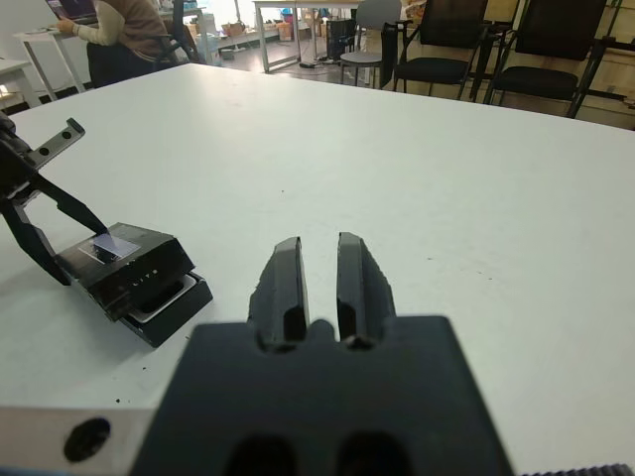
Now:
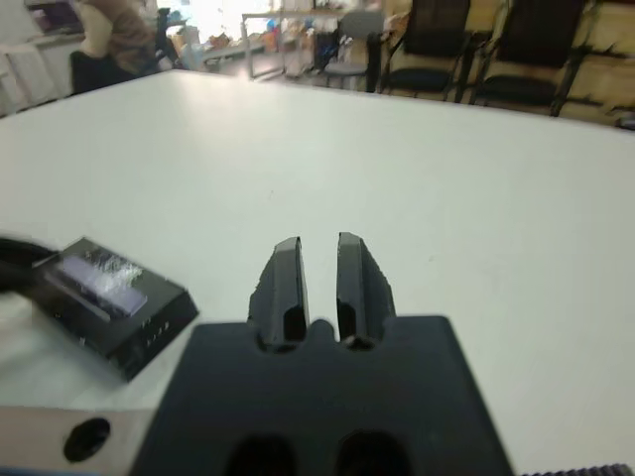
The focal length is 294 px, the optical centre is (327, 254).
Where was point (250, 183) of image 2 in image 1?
[260, 178]
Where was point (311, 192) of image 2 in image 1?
[317, 188]
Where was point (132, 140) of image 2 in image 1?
[149, 134]
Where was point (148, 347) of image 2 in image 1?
[166, 328]
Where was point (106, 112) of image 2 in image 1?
[125, 105]
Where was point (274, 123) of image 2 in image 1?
[285, 118]
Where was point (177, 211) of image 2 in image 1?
[191, 204]
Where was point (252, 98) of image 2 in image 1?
[265, 92]
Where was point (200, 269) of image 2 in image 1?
[213, 259]
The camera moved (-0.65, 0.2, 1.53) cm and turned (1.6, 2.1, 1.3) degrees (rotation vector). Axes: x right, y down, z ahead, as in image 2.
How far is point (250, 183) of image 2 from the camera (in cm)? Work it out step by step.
Same point in image 1: (260, 178)
Lens distortion: small
With the camera's turn undone = (260, 178) rotated by (-1.6, -2.1, -1.3) degrees = (247, 188)
Parallax in y = 188 - 183 = 5 px, too small to triangulate
Depth by eye ≈ 33.0 cm
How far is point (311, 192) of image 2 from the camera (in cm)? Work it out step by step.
Same point in image 1: (317, 188)
Lens distortion: small
With the camera's turn undone = (317, 188) rotated by (-1.6, -2.1, -1.3) degrees = (305, 197)
Parallax in x = 305 - 311 = -6 px, too small to triangulate
Depth by eye ≈ 31.1 cm
